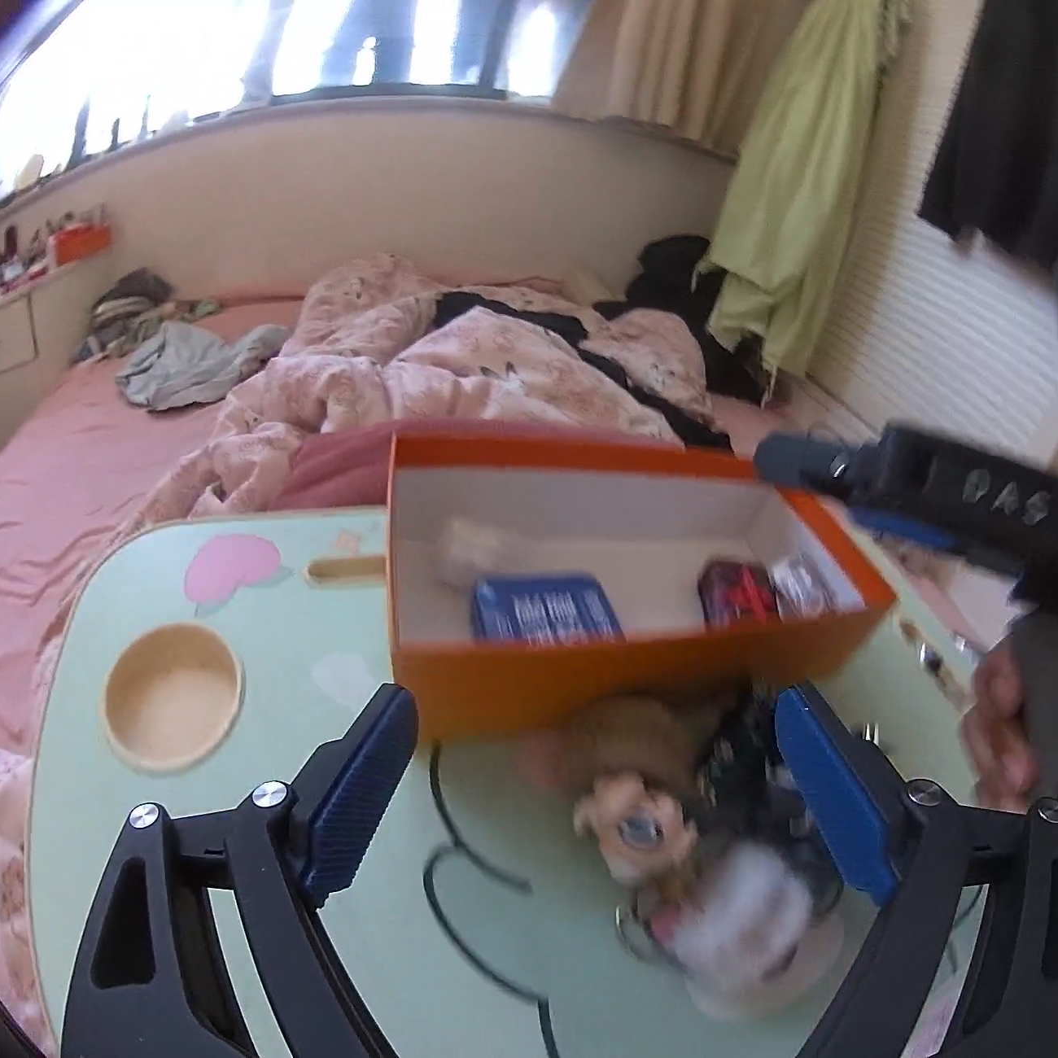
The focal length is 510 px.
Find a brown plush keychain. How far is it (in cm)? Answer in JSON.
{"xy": [638, 774], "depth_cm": 15.6}
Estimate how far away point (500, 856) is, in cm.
14.9
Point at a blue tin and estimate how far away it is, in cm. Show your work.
Position in the image: (546, 607)
Endpoints: (469, 611), (611, 607)
Size in pixels = √((611 − 469)² + (611 − 607)²) = 142 px
Actual size ≈ 6.2 cm
Distance from the camera = focal length × actual size / size in pixels = 510 × 6.2 / 142 = 22.3 cm
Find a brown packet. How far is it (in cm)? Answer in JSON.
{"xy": [738, 594], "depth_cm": 25.4}
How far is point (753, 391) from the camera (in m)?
0.96
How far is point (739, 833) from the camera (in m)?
0.15
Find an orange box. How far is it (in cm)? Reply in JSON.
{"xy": [516, 684], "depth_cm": 15.6}
